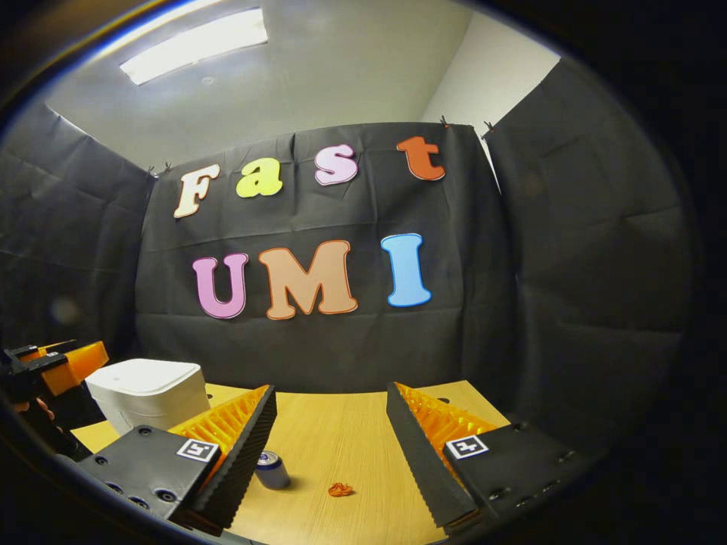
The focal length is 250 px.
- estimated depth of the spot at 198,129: 54 inches
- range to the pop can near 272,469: 10 inches
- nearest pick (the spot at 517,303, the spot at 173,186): the spot at 517,303
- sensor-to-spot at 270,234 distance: 38 inches
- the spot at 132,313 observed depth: 34 inches
